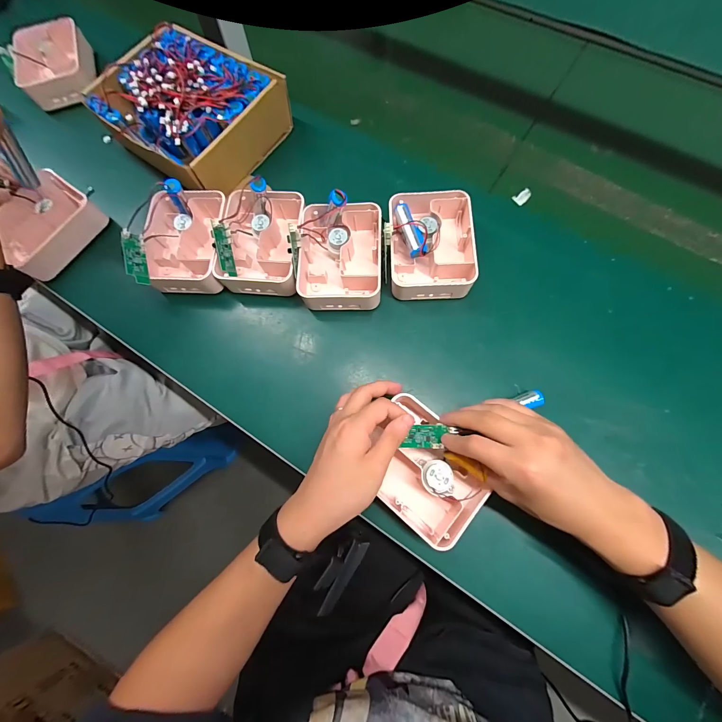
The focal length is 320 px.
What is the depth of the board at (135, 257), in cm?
38.6
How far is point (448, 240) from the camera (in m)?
0.380
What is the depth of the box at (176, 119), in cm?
44.8
